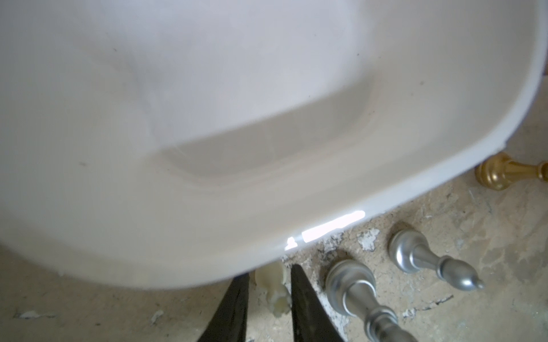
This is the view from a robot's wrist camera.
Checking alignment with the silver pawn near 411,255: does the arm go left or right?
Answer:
right
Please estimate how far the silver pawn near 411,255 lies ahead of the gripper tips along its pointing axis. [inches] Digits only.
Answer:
0.7
